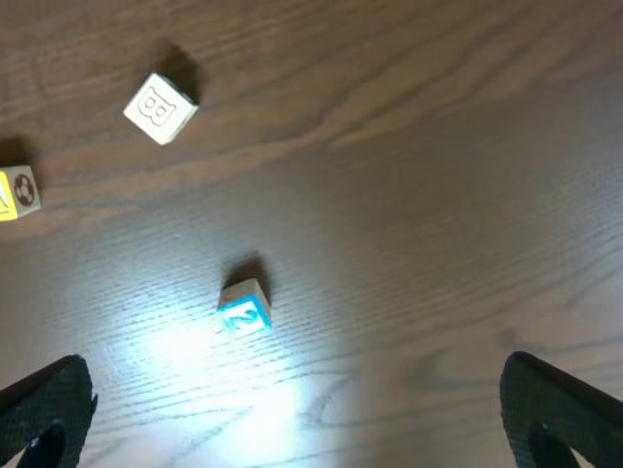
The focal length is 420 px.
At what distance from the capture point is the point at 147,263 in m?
0.298

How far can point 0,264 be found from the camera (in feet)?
0.937

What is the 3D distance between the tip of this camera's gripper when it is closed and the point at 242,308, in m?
0.193

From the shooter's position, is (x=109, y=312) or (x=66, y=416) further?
(x=109, y=312)

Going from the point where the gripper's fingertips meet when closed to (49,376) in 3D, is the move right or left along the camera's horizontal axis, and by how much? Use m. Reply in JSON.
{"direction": "left", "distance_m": 0.047}

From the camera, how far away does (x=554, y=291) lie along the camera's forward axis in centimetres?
34.3

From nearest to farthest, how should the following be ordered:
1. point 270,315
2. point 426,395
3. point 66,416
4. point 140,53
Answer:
point 66,416 < point 140,53 < point 270,315 < point 426,395

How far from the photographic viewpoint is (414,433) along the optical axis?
366 mm

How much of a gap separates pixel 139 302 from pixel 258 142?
147 mm

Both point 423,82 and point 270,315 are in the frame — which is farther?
point 270,315

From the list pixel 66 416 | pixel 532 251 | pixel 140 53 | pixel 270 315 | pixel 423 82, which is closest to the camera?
pixel 66 416

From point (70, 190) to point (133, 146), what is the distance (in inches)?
2.11

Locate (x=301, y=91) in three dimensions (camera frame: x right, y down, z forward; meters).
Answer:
(-0.007, -0.094, 0.279)

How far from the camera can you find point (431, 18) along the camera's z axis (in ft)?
0.907

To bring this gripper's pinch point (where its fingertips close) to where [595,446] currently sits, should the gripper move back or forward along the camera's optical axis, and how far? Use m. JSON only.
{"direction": "back", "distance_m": 0.029}

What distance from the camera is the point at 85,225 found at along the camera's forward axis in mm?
286

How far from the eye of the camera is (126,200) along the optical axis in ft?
0.934

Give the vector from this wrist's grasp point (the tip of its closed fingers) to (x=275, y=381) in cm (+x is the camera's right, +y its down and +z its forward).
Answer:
(-2.4, 8.4, 24.2)

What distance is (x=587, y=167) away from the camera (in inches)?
12.48

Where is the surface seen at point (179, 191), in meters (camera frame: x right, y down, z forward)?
(-0.091, -0.029, 0.287)

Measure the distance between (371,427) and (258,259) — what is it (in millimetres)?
178

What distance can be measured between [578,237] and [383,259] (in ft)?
0.500

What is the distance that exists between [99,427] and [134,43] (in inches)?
11.46

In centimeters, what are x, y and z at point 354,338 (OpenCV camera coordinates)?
(3.4, 8.2, 33.4)

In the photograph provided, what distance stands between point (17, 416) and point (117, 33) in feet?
0.832

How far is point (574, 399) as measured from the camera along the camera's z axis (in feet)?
0.237

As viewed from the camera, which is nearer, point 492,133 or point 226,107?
point 226,107
